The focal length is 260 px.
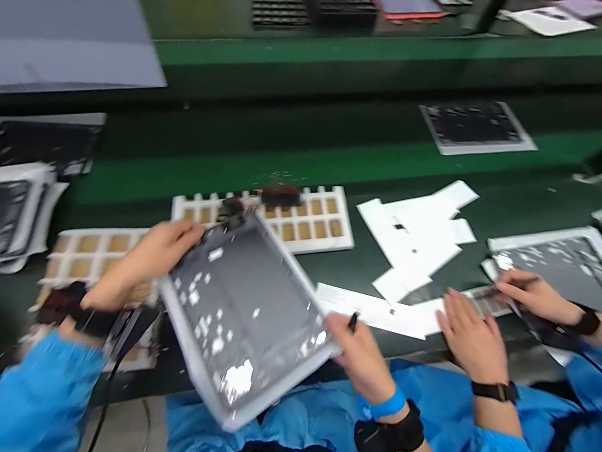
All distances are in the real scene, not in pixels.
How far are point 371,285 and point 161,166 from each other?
69.4 cm

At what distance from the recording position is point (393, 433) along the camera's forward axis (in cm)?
33.8

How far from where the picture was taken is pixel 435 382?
1.959ft

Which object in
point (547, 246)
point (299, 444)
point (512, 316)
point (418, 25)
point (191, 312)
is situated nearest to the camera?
point (191, 312)

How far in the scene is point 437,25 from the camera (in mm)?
1017

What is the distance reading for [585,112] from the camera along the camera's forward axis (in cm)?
77.4

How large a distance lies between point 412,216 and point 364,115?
1.041 ft

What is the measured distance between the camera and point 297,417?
0.495 m

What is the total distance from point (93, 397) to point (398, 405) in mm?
402

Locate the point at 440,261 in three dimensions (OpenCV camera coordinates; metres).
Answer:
(0.301, 0.076, 0.555)

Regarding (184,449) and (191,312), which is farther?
(184,449)

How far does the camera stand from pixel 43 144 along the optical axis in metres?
0.623

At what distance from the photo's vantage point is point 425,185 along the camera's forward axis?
0.640 metres

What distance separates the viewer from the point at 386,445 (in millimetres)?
331

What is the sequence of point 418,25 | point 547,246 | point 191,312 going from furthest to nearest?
point 418,25
point 547,246
point 191,312

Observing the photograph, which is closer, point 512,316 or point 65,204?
point 512,316

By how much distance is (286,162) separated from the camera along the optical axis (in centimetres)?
84.2

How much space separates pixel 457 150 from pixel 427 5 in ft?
2.887

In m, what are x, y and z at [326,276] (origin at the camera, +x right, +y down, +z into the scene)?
(0.052, 0.103, 0.532)

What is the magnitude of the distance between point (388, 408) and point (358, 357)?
0.074 meters

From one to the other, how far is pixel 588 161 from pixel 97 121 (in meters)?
1.336

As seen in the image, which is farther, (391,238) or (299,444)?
(391,238)

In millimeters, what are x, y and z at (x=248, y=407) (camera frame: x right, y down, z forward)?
(-66, 228, 326)
